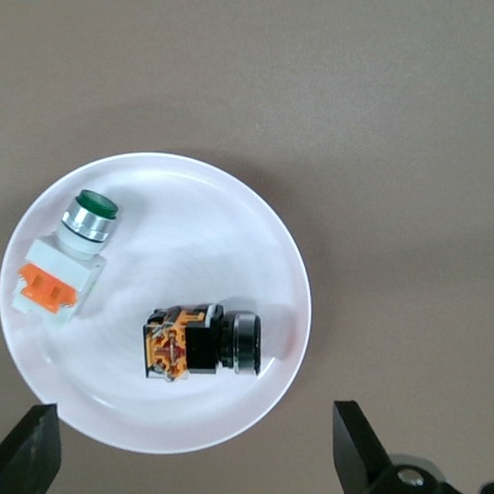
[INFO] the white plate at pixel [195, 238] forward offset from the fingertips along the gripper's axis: 4.9 inches
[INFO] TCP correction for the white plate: Left by 0.3 inches, up by 1.9 inches
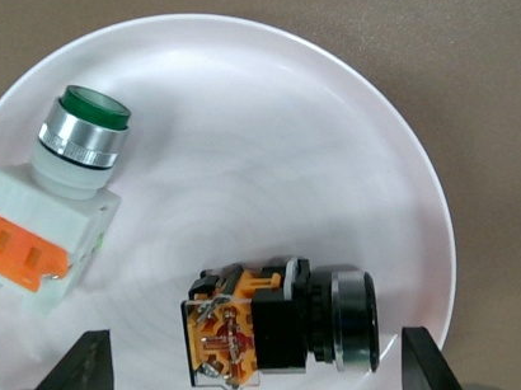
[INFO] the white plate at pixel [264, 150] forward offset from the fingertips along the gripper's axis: 1.2 inches
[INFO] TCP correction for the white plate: Right by 0.1 inches, up by 2.3 inches
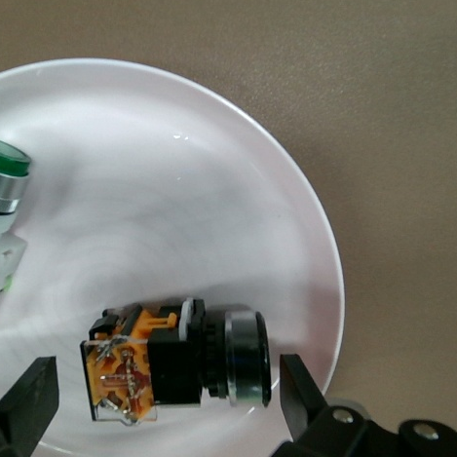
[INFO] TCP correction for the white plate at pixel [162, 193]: Left by 0.1 inches, up by 2.9 inches
